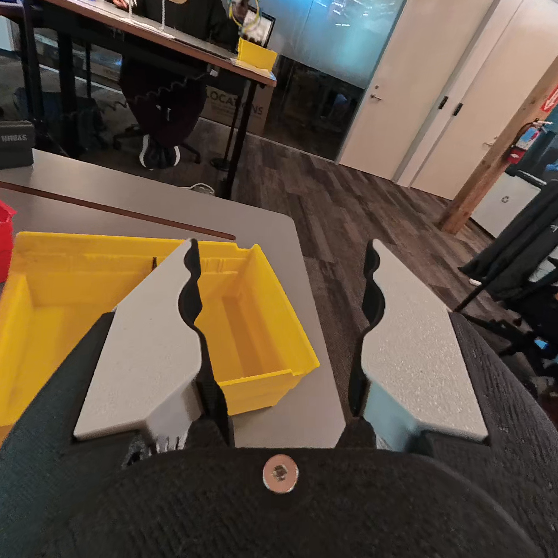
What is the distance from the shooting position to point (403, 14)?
3014 mm

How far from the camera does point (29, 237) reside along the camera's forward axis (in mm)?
325

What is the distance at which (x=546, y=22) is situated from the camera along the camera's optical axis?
10.514 ft

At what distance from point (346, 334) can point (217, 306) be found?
121.4 cm

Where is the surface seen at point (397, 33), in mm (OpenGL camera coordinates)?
(1325, 2744, -3197)

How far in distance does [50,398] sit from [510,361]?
236.2 cm

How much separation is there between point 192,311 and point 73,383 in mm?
38

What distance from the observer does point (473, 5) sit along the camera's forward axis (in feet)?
10.116

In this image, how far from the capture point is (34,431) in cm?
6.2

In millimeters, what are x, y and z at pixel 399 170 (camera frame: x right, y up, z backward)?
(1748, 1585, -4259)

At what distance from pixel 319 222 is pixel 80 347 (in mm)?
2480

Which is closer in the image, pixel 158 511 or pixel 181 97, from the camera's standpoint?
pixel 158 511

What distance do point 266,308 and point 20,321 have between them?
274mm

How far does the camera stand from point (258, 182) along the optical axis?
8.805 feet

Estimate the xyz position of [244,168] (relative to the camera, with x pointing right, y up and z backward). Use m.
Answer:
(-0.330, 1.080, -2.854)

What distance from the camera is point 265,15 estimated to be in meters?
2.024

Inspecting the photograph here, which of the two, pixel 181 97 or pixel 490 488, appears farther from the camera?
pixel 181 97

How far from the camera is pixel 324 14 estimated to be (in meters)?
3.052

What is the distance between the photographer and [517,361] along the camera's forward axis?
186.5 centimetres
